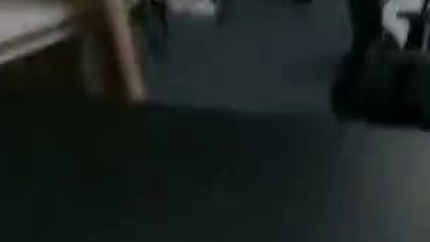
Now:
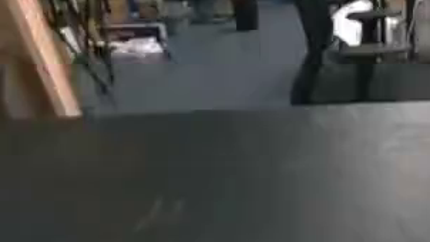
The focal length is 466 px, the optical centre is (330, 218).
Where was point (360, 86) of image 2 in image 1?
[398, 85]
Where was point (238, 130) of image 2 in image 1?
[284, 136]
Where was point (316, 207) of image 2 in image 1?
[334, 212]
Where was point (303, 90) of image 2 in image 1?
[345, 82]
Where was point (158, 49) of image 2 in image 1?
[212, 9]
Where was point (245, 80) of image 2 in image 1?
[291, 54]
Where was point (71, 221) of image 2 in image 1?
[159, 195]
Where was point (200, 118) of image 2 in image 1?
[255, 121]
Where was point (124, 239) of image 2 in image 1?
[196, 215]
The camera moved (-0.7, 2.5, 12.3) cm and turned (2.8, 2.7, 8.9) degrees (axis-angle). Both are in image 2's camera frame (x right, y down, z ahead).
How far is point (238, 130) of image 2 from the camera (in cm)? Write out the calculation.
In image 1: (284, 136)
Lens distortion: small
With the camera's turn undone = (284, 136) rotated by (-2.8, -2.7, -8.9) degrees = (252, 169)
Parallax in y = 169 - 130 = 39 px
Pixels from centre = 169 - 218 = -49 px
Depth = (focal length * move down - pixels from centre * move ahead) / parallax = (466 * 2.5 - (-49) * 12.3) / 39 = (1165 - (-602.7)) / 39 = 1767.7 / 39 = 45.3 cm
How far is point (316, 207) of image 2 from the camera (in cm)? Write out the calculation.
In image 1: (334, 212)
Lens distortion: small
With the camera's turn undone = (334, 212) rotated by (-2.8, -2.7, -8.9) degrees = (313, 236)
Parallax in y = 236 - 207 = 29 px
Pixels from centre = 236 - 218 = 18 px
Depth = (focal length * move down - pixels from centre * move ahead) / parallax = (466 * 2.5 - 18 * 12.3) / 29 = (1165 - 221.4) / 29 = 943.6 / 29 = 32.5 cm
